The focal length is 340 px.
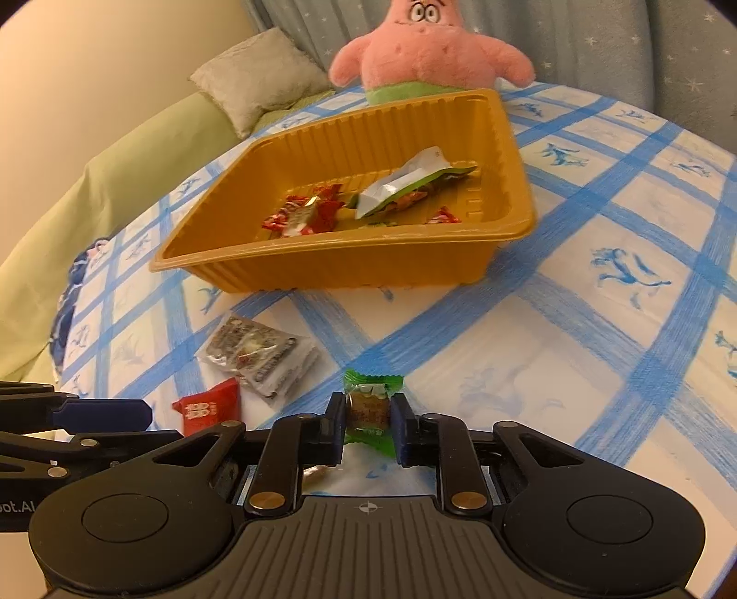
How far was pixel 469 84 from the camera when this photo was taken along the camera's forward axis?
308 mm

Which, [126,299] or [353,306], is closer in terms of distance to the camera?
[353,306]

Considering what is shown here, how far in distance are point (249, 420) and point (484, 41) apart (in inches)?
17.63

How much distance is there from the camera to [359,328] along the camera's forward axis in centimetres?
21.8

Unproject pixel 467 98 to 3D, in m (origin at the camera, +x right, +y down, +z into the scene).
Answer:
(0.091, -0.201, 0.259)

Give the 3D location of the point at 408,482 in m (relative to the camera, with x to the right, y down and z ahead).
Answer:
(0.019, 0.077, 0.149)

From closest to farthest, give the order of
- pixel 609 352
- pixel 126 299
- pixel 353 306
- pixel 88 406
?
pixel 88 406, pixel 609 352, pixel 353 306, pixel 126 299

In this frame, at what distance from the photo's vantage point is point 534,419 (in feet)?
0.490

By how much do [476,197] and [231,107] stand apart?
1.178 m

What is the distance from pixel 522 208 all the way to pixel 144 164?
142.3cm

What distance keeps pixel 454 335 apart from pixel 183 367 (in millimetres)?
204

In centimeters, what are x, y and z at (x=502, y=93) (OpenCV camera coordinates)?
(21.3, -35.6, 42.8)

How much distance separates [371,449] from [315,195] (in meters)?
0.230

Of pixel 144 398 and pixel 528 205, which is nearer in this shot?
pixel 528 205

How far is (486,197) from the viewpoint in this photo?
0.243m

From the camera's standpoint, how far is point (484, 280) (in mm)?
211

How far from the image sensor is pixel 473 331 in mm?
192

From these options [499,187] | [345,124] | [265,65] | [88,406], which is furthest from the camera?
[265,65]

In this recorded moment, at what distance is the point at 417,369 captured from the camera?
18.8 cm

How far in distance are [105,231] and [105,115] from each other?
54.4cm

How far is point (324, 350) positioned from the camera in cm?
21.5

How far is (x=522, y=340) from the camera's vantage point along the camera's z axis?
17.8 centimetres
